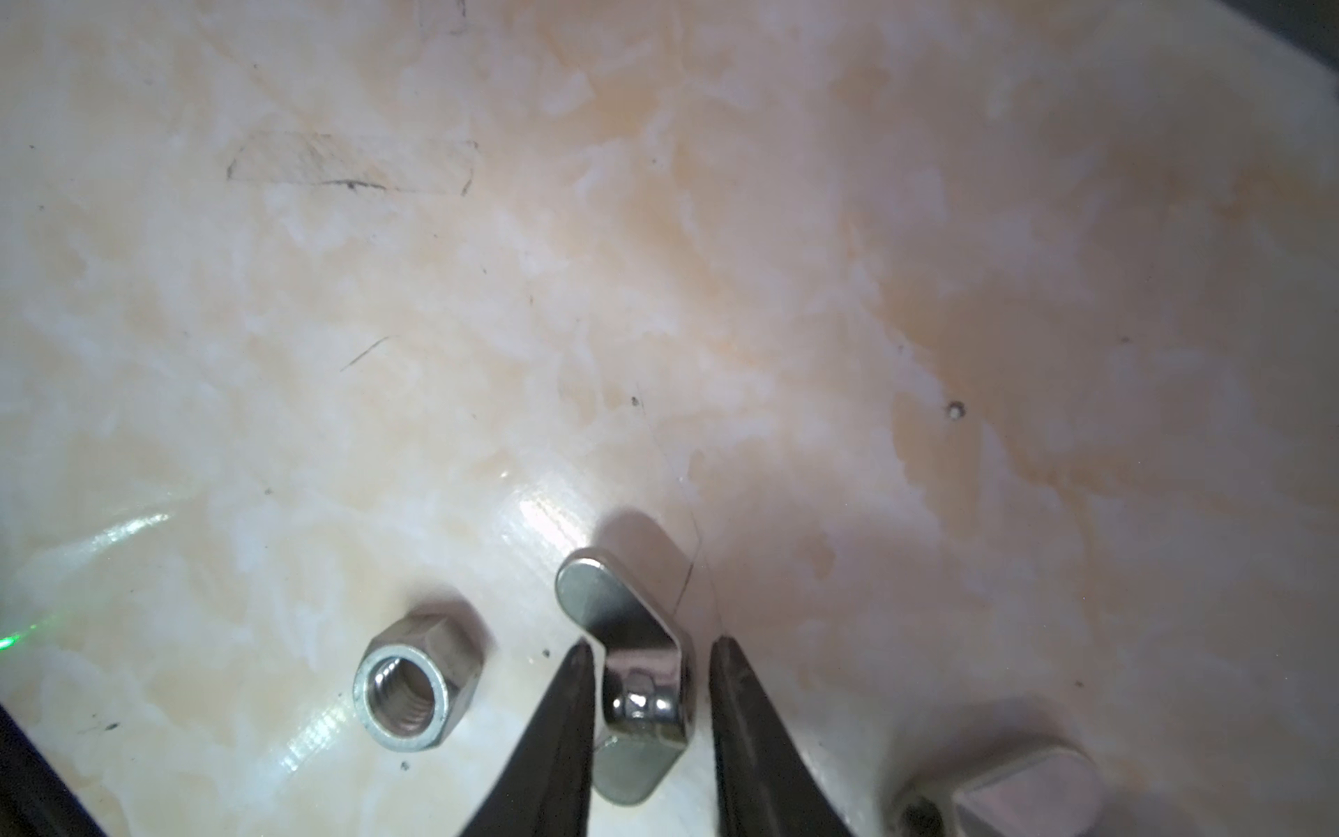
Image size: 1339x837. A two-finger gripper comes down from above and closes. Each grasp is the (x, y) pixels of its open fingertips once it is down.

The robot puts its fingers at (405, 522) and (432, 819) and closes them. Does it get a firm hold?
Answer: Yes

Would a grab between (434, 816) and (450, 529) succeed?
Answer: Yes

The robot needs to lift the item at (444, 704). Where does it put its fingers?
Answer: [[367, 585], [492, 757]]

